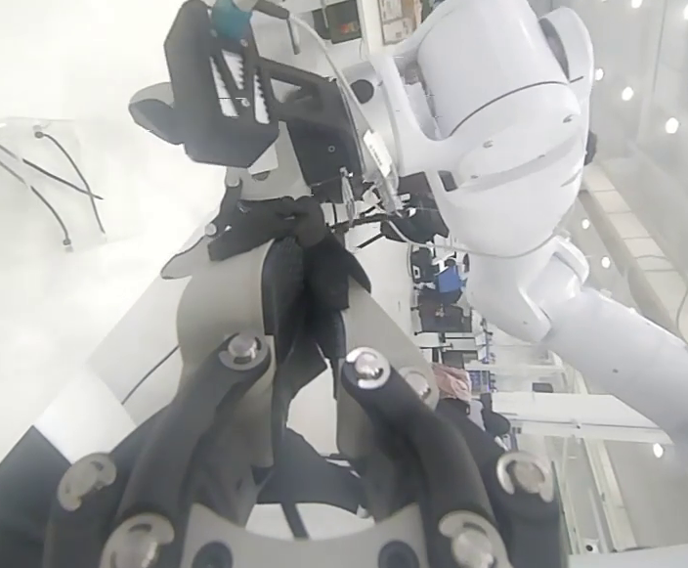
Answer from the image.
Question: Between the spot at pixel (656,395) and the spot at pixel (383,30), which is further from where the shot was taken?
Answer: The spot at pixel (383,30) lies farther out.

Question: I'd like to know the distance between the spot at pixel (383,30) and the spot at pixel (656,395). Round it.
Answer: Close to 188 cm.

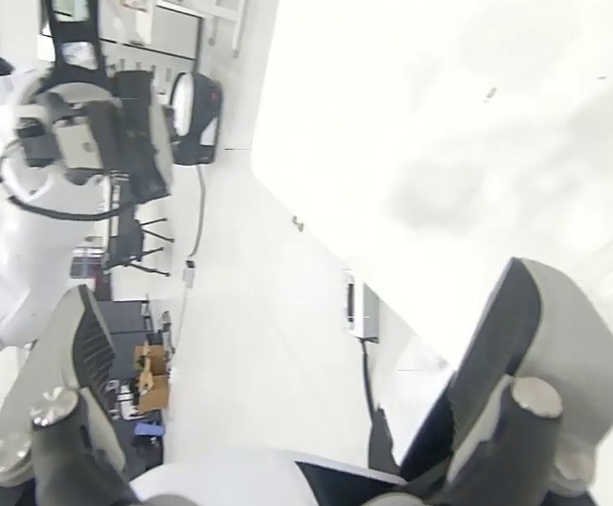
Question: Between the spot at pixel (429,112) and the spot at pixel (147,422), which is further from where the shot was taken?
Answer: The spot at pixel (147,422) lies farther out.

Question: I'd like to know the distance between the spot at pixel (305,296) and the spot at pixel (555,249). Round it.
Answer: Close to 168 cm.

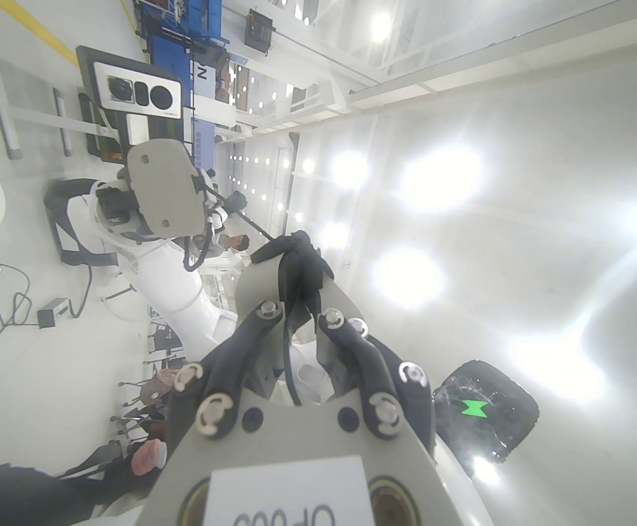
Question: Between the spot at pixel (393,186) and the spot at pixel (431,338), which is further from where the shot was taken?
Answer: The spot at pixel (393,186) lies farther out.

Question: I'd like to know the distance between the spot at pixel (62,377) and the spot at pixel (431,338). Round it.
Answer: Close to 413 cm.

